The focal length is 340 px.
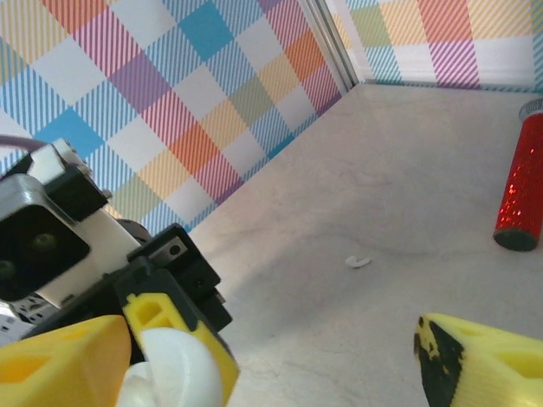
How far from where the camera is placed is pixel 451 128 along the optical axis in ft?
1.83

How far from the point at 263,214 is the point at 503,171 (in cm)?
39.0

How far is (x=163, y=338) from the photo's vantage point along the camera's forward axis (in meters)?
0.12

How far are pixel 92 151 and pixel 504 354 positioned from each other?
0.74 m

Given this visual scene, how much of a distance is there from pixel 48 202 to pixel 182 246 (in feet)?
0.24

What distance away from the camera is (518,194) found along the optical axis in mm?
373

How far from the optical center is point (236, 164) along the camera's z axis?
828mm

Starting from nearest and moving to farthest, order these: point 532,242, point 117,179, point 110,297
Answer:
1. point 110,297
2. point 532,242
3. point 117,179

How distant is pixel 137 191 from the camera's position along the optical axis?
29.01 inches

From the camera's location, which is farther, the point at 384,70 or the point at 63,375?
the point at 384,70

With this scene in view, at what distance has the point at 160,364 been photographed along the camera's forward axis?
109mm

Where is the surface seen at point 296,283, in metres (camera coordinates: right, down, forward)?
(0.036, 0.117, 0.499)

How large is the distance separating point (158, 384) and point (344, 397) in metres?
0.31

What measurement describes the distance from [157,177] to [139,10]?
0.33 meters

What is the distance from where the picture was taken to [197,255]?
19.8cm

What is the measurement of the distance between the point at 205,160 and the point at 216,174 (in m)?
0.04

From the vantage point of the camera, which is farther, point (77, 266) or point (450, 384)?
point (77, 266)

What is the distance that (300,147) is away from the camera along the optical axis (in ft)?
2.53

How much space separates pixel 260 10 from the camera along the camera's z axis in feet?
2.42

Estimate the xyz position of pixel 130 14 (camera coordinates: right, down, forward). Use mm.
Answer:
(-264, -354, 627)

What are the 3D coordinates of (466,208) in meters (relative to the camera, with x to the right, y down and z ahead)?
(0.250, 0.006, 0.439)

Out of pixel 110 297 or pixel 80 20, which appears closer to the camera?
pixel 110 297

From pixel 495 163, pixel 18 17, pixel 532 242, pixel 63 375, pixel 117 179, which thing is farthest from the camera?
pixel 117 179
